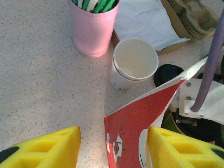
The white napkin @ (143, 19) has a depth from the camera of 42.2 cm.
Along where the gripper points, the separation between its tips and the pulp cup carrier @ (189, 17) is 38.3 cm.
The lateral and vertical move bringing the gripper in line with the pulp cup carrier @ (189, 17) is 22.1 cm right and 6.6 cm up.
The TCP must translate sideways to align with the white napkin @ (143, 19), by 9.0 cm right.
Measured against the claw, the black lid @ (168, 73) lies right.
